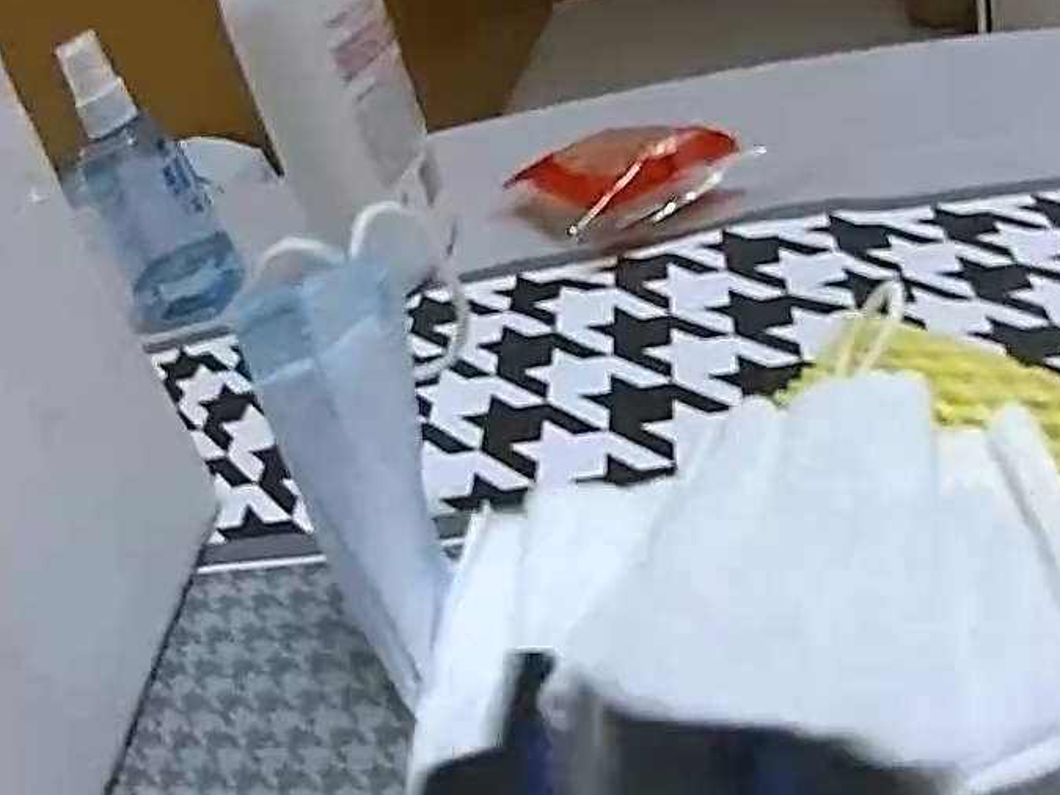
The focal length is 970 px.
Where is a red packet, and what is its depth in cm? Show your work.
Pixel: (632, 167)
Edges: (535, 200), (741, 144)
Size in pixels = √((741 - 535)² + (200 - 144)²) = 213 px
Real size ≈ 7.6 cm
Depth = focal length · real size / size in pixels = 970 · 7.6 / 213 = 34.6 cm
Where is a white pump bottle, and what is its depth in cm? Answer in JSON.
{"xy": [318, 41], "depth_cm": 27.3}
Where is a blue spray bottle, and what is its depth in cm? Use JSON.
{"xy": [153, 214], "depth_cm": 34.3}
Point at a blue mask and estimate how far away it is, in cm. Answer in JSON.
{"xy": [349, 450], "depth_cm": 17.1}
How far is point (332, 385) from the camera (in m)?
0.165
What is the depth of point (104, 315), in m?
0.217
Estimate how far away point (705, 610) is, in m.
0.119
